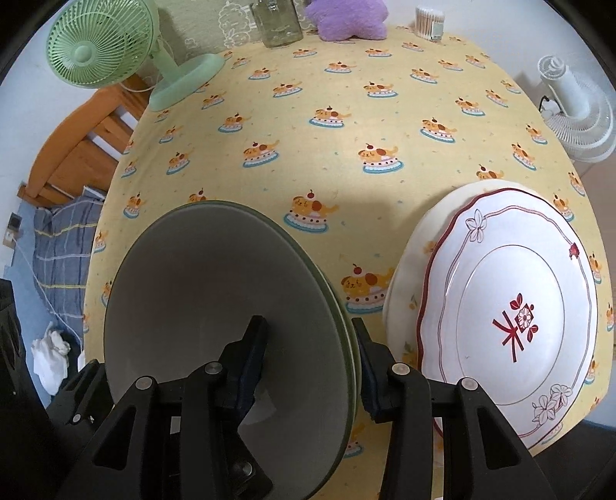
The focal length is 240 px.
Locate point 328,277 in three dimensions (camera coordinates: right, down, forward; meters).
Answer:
(0.017, 0.010, 0.173)

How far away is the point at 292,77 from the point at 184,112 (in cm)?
17.5

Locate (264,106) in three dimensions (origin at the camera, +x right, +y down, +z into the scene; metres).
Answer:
(-0.051, -0.192, 0.240)

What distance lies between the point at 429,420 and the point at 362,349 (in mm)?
40

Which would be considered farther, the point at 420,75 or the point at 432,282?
the point at 420,75

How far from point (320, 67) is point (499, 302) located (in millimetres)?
346

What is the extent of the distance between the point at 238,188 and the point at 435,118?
22.2 cm

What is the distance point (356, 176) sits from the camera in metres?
0.190

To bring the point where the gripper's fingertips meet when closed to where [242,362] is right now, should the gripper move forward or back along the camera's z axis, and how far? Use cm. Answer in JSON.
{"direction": "back", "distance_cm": 4.8}

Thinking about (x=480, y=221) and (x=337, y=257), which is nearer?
(x=480, y=221)

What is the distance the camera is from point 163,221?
0.089 metres

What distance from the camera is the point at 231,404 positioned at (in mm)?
63

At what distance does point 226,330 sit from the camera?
4.74 inches

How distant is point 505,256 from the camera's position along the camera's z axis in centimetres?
12.2

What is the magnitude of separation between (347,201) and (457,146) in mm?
135

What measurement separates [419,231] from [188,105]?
37.7cm

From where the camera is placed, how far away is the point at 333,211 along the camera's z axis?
0.186m

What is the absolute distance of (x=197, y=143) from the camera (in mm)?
245

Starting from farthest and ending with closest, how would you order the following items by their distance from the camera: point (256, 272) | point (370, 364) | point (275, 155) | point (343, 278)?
point (275, 155) → point (343, 278) → point (256, 272) → point (370, 364)

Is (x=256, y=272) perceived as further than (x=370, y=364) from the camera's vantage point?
Yes

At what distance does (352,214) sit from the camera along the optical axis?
7.17 inches

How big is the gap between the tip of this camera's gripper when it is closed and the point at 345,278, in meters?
0.056

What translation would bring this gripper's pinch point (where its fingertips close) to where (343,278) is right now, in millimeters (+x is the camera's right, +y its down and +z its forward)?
(26, -26, 42)

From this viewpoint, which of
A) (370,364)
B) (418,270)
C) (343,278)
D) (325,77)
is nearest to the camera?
(370,364)

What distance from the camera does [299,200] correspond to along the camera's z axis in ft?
0.638

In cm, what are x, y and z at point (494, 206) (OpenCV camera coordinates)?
(11.9, -3.6, 11.2)

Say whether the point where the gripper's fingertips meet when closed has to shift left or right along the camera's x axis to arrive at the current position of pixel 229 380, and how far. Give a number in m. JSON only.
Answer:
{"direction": "left", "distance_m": 0.028}
